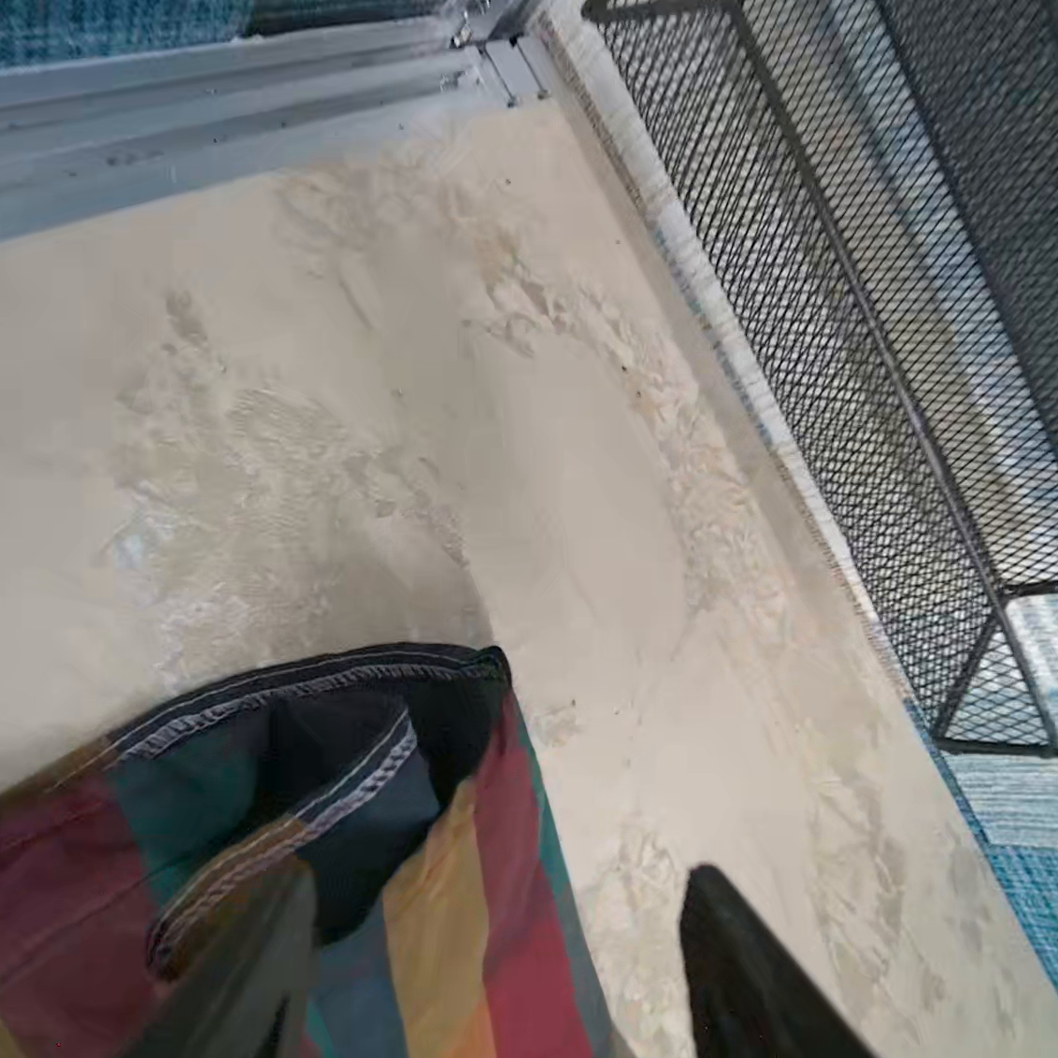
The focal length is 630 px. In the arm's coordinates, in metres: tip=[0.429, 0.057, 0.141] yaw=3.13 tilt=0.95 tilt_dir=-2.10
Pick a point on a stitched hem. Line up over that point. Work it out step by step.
Stitched hem: pixel (350, 672)
Spot straight below the gripper: (315, 853)
Error right in the image ≈ 0.022 m
Error up in the image ≈ 0.047 m
Image right, in the arm's axes = (cos(yaw), sin(yaw)) = (cos(3.13), sin(3.13)) = (-1.000, 0.012)
Image up, in the arm's axes = (-sin(yaw), cos(yaw)) = (-0.012, -1.000)
Move = error right × image right + error up × image up = 0.022 × (-1.000, 0.012) + 0.047 × (-0.012, -1.000) = (-0.023, -0.047) m
Goal = tip + move = (0.429, 0.057) + (-0.023, -0.047) = (0.406, 0.010) m
Distance to move = √((-0.023)² + (-0.047)²) = 0.052 m
Already lined up (within 0.02 m)? 0.052 ≥ 0.02, so no
